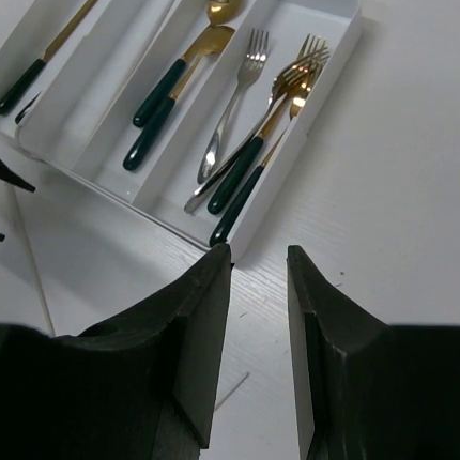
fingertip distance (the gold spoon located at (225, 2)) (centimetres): 36.4
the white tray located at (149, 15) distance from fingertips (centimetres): 42.4
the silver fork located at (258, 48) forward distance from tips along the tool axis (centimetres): 30.1
